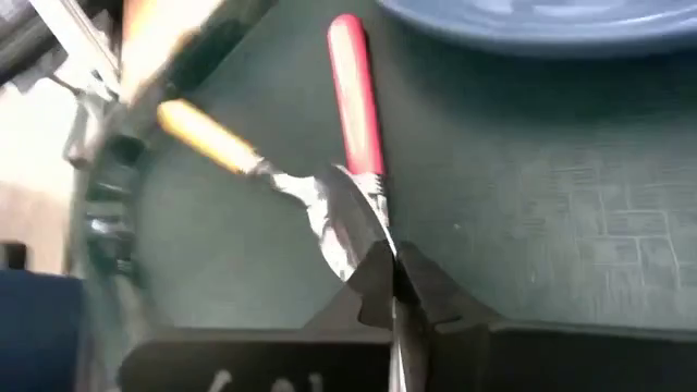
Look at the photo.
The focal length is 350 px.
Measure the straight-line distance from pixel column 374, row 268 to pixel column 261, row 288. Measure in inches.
4 in.

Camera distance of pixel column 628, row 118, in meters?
0.12 m.

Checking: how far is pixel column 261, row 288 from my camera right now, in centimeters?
16 cm.

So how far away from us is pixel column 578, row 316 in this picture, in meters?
0.11 m.

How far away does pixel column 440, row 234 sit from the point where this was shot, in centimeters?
13 cm.

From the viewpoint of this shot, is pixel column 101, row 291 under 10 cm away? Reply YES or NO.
NO.

